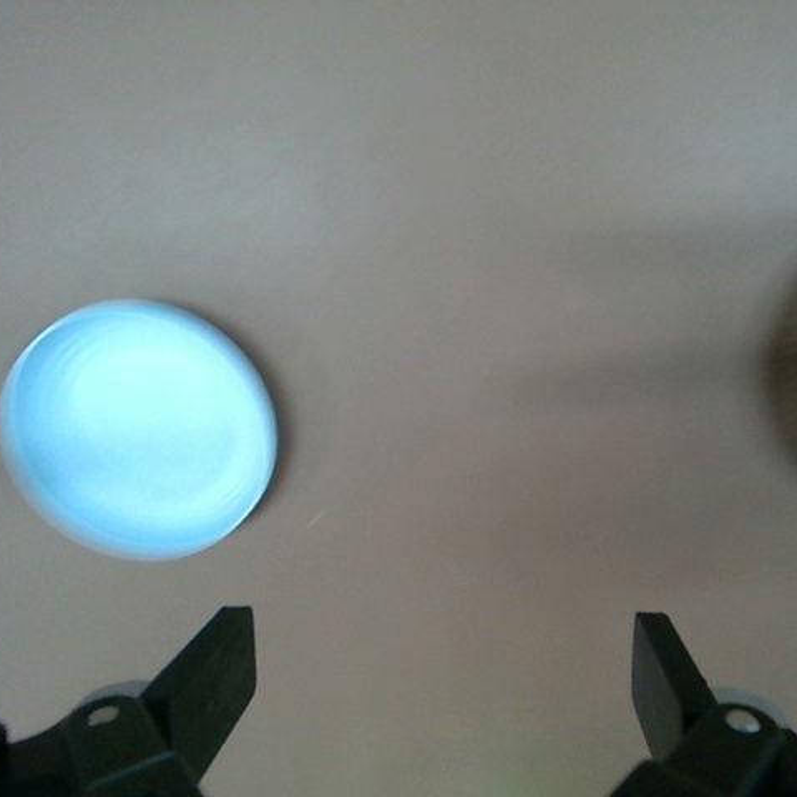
vertical gripper-frame offset to the blue plate at <138, 424> in mm?
Answer: 18 mm up
Find the left/right offset of the blue plate at <138, 424> relative to the tips of the gripper.
[a] 262 mm to the right
[b] 262 mm to the left
Answer: b
Measured only along the gripper's pointing direction, how far away from the fingertips is the blue plate at <138, 424>?
[a] 185 mm
[b] 340 mm
Answer: b
